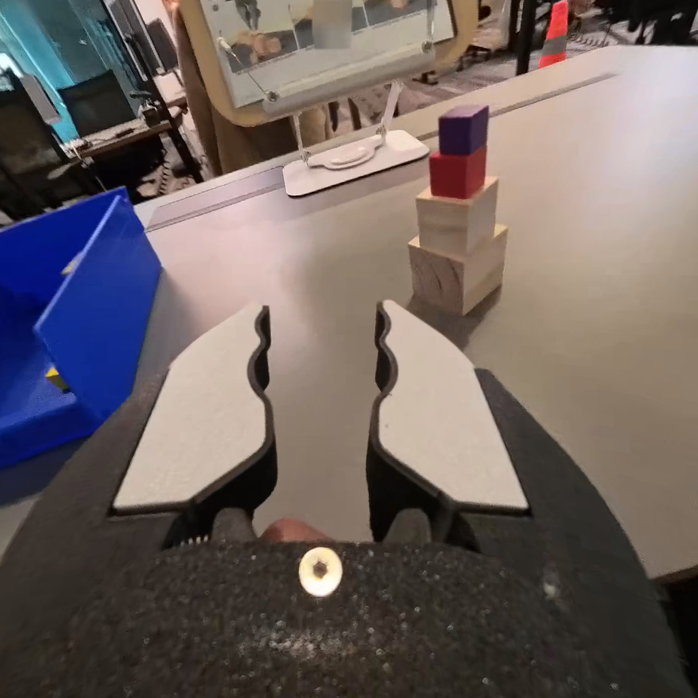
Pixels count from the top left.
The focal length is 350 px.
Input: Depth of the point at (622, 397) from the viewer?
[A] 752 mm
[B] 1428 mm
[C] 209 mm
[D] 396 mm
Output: [C] 209 mm
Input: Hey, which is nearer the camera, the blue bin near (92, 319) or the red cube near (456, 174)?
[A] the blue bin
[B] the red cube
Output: [B] the red cube
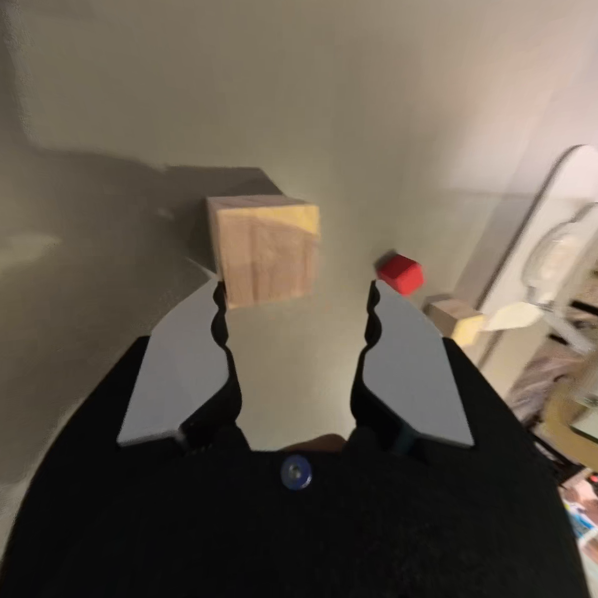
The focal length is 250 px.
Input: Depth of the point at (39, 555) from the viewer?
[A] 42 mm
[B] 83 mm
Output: [A] 42 mm
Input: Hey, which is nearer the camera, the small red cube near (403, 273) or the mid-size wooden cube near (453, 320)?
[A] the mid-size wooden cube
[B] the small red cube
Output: [B] the small red cube
